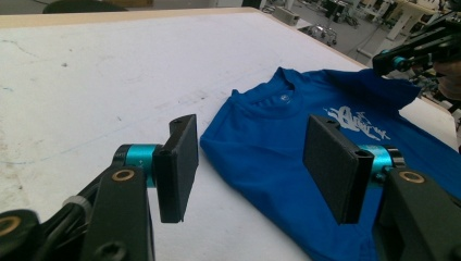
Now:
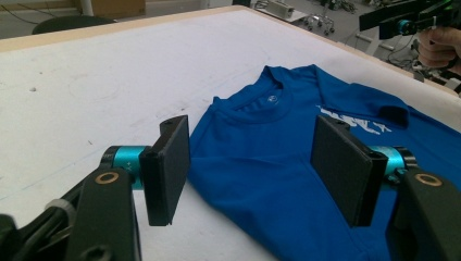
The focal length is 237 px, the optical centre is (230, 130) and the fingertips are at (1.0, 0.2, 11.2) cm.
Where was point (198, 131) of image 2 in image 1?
[218, 119]
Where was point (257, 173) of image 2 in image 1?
[270, 161]
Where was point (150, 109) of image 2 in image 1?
[173, 95]
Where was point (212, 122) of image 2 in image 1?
[231, 112]
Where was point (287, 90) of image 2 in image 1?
[298, 92]
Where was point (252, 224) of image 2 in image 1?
[268, 204]
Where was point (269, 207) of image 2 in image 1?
[281, 191]
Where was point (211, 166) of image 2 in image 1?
[231, 151]
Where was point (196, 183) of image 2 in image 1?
[216, 164]
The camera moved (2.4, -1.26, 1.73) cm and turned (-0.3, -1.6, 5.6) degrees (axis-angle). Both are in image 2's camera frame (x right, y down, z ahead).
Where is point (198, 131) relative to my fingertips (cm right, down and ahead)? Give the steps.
Match in image 1: (218, 119)
Lens distortion: small
Corrected for the turn = (218, 119) rotated by (0.3, 1.6, -5.6) degrees = (224, 119)
Parallax in x = 224 − 198 = 26 px
Pixels from centre = 224 − 230 = -6 px
Depth = (focal length × move right − pixels from centre × move ahead) ÷ parallax = (237 × 2.4 − (-6) × 1.73) ÷ 26 = (568.8 − (-10.38)) ÷ 26 = 579.18 ÷ 26 = 22.3 cm
Right of the camera = (x − centre x) × depth ÷ focal length = (198 − 230) × 22.3 ÷ 237 = -3.0 cm
Down from the camera = (y − centre y) × depth ÷ focal length = (131 − 130) × 22.3 ÷ 237 = 0.1 cm
From the fingertips = (right, down, depth) − fingertips = (-3.0, 0.1, 22.3) − (1.0, 0.2, 11.2) = (-4.0, -0.1, 11.1) cm
Between the fingers? no
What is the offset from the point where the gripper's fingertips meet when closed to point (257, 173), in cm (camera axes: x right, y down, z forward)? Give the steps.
Match in image 1: (270, 161)
Lens distortion: small
Corrected for the turn = (270, 161) rotated by (0.3, 1.6, -5.6) degrees = (280, 156)
Parallax in x = 280 − 257 = 23 px
Pixels from centre = 280 − 230 = 50 px
Depth = (focal length × move right − pixels from centre × move ahead) ÷ parallax = (237 × 2.4 − 50 × 1.73) ÷ 23 = (568.8 − 86.5) ÷ 23 = 482.3 ÷ 23 = 21.0 cm
Right of the camera = (x − centre x) × depth ÷ focal length = (257 − 230) × 21.0 ÷ 237 = 2.4 cm
Down from the camera = (y − centre y) × depth ÷ focal length = (173 − 130) × 21.0 ÷ 237 = 3.8 cm
From the fingertips = (right, down, depth) − fingertips = (2.4, 3.8, 21.0) − (1.0, 0.2, 11.2) = (1.4, 3.6, 9.8) cm
Between the fingers? no
